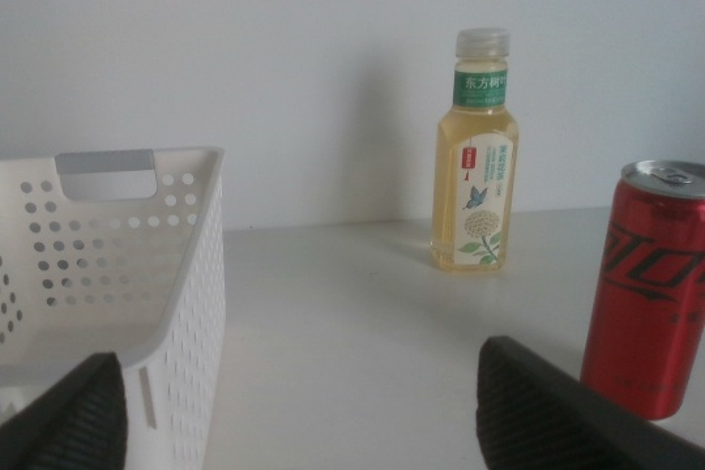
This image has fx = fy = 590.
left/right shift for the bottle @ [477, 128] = 0.15 meters right
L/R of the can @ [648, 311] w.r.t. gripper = right
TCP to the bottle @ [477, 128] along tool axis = 0.36 meters
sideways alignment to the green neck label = 0.15 meters right
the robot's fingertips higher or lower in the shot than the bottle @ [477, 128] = lower
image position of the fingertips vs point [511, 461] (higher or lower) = higher
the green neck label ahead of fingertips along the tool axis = 0.37 meters
